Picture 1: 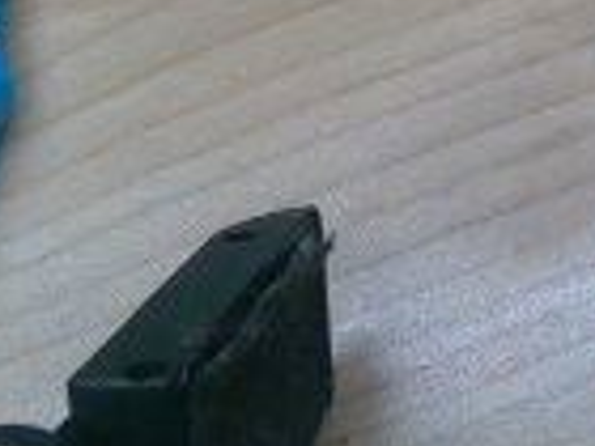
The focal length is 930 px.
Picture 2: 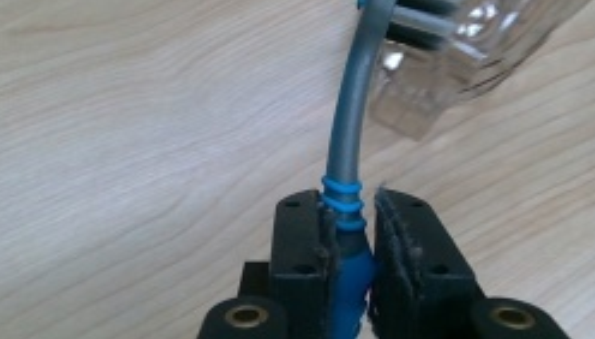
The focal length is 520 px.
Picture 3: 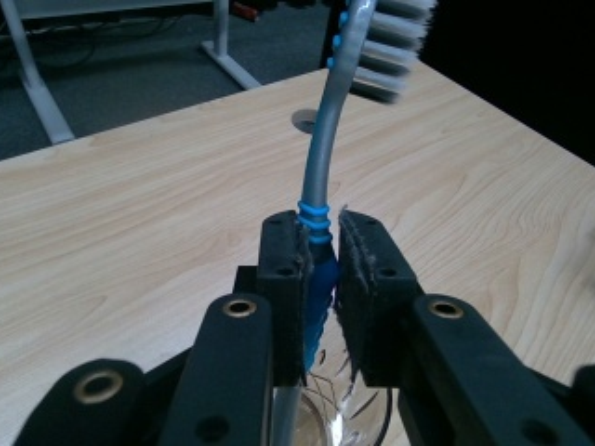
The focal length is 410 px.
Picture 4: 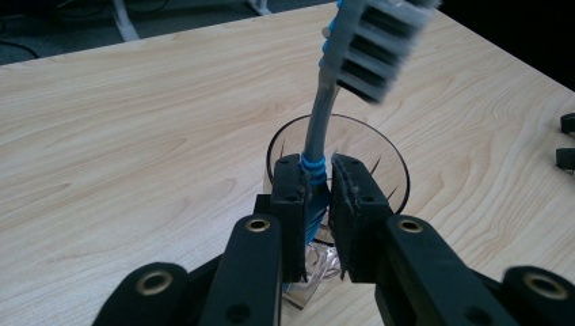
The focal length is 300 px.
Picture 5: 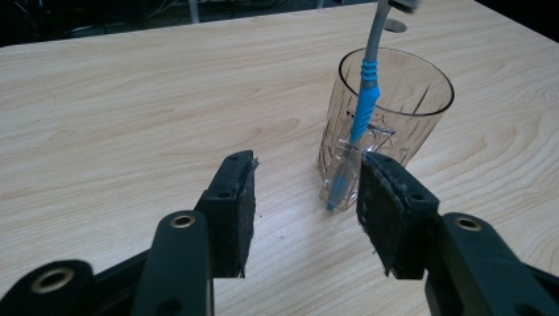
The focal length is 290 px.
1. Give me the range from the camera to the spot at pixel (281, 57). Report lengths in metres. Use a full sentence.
In camera coordinates, the spot at pixel (281, 57) has a depth of 0.382 m.
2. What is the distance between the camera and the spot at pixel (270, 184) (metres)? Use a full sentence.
The camera's distance to the spot at pixel (270, 184) comes out to 0.250 m.
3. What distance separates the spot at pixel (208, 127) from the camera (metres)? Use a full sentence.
Looking through the camera, the spot at pixel (208, 127) is about 0.288 m away.
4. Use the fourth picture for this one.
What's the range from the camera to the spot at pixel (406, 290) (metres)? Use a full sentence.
Looking through the camera, the spot at pixel (406, 290) is about 0.058 m away.
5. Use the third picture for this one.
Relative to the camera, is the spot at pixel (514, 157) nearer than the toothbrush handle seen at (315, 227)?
No
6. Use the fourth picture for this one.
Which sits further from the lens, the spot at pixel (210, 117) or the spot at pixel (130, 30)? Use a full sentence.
When the spot at pixel (130, 30) and the spot at pixel (210, 117) are compared by camera distance, the farther is the spot at pixel (130, 30).
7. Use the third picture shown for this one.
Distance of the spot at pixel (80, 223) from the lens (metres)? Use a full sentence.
The distance between the lens and the spot at pixel (80, 223) is 0.310 m.
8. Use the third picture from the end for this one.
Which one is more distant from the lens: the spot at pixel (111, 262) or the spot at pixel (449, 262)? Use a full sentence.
When the spot at pixel (111, 262) and the spot at pixel (449, 262) are compared by camera distance, the farther is the spot at pixel (449, 262).
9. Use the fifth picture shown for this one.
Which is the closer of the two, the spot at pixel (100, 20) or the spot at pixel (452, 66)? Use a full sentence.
Depth-wise, of the spot at pixel (100, 20) and the spot at pixel (452, 66), the nearer is the spot at pixel (452, 66).
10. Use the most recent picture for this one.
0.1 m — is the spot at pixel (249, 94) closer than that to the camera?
No
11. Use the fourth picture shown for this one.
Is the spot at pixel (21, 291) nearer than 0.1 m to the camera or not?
No
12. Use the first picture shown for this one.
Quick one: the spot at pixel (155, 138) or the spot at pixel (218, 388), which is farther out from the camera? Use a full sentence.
Comparing how far the spot at pixel (218, 388) and the spot at pixel (155, 138) are from the camera, the farther is the spot at pixel (155, 138).
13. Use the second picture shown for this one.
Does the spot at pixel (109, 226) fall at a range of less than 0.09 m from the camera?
No
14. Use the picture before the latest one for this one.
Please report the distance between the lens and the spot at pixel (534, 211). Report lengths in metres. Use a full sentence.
From the lens, the spot at pixel (534, 211) is about 0.289 m away.
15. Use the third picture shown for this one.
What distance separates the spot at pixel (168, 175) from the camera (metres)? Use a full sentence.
The spot at pixel (168, 175) lies at roughly 0.361 m from the camera.
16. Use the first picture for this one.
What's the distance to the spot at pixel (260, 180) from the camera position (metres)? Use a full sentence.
From the lens, the spot at pixel (260, 180) is about 0.124 m away.
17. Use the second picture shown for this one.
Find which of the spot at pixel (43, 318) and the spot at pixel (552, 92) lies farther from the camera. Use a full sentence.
When the spot at pixel (43, 318) and the spot at pixel (552, 92) are compared by camera distance, the farther is the spot at pixel (552, 92).
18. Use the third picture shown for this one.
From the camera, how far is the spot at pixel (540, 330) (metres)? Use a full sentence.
The spot at pixel (540, 330) appears at a camera distance of 0.322 m.
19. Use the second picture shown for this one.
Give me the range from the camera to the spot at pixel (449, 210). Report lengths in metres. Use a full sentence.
In camera coordinates, the spot at pixel (449, 210) has a depth of 0.212 m.
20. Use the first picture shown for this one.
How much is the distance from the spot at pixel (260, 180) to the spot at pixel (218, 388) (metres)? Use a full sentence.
The segment joining the spot at pixel (260, 180) and the spot at pixel (218, 388) has a length of 0.056 m.
